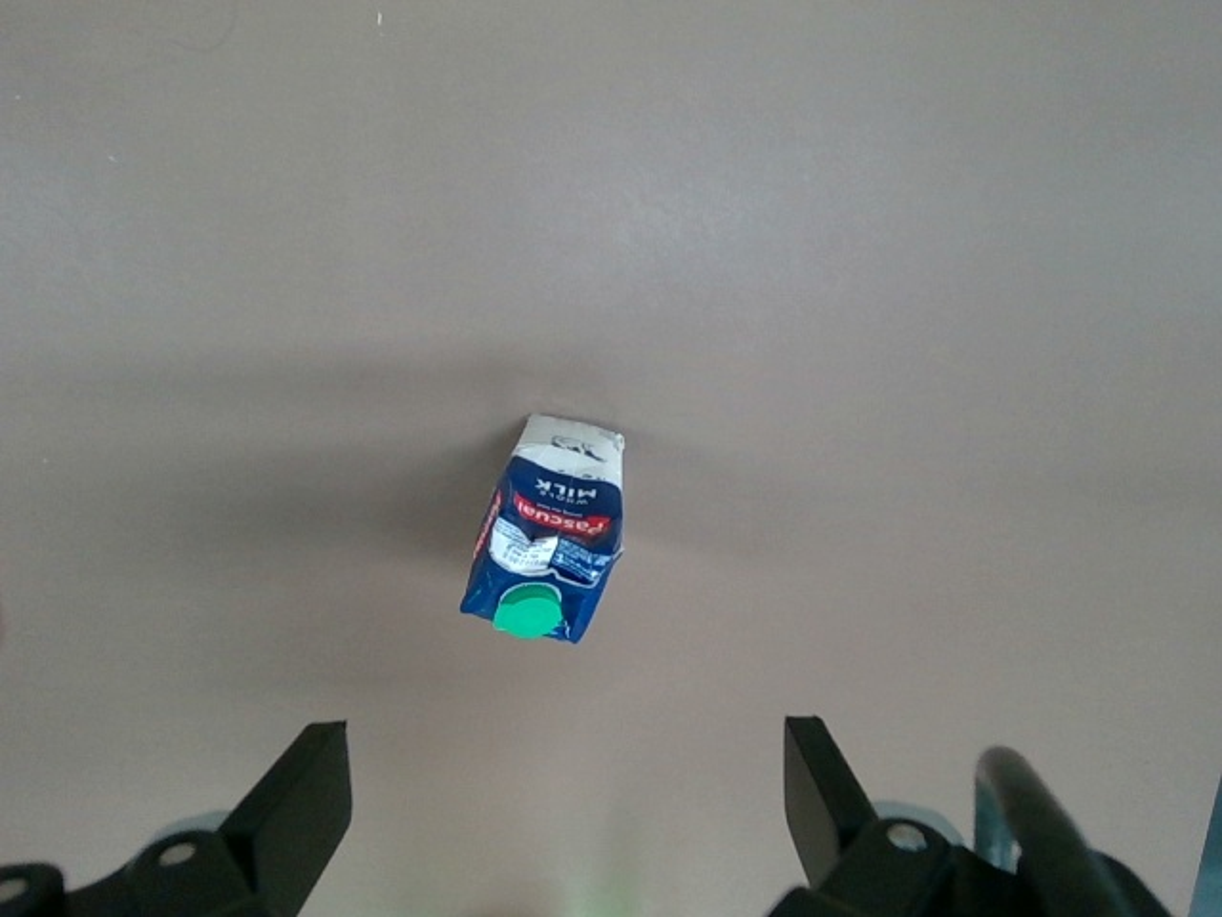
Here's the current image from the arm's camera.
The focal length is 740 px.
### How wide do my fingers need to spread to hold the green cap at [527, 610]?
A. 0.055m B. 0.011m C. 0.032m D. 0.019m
C

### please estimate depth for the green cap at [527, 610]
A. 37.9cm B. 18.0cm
A

